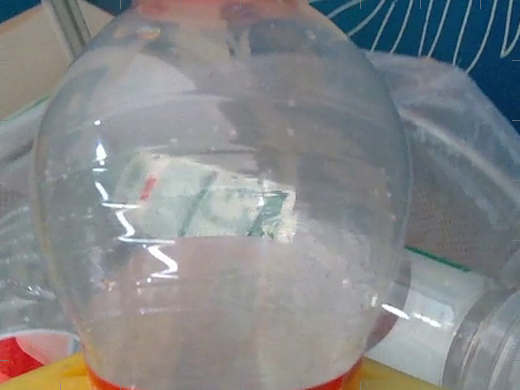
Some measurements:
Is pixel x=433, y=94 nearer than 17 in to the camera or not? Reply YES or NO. YES.
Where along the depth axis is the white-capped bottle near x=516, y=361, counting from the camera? 5.2 in.
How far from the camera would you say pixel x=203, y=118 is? 2.6 in.
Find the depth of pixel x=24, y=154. 9.0 in.
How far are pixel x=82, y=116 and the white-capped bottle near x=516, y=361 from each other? 4.9 in.
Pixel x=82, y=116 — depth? 2.8 in.
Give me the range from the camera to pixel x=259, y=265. 2.4 in.
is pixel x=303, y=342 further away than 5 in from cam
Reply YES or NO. NO.
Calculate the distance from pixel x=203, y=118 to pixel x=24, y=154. 7.6 in.
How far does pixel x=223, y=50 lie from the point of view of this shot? 2.8 in.
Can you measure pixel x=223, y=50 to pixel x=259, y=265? 1.3 in.
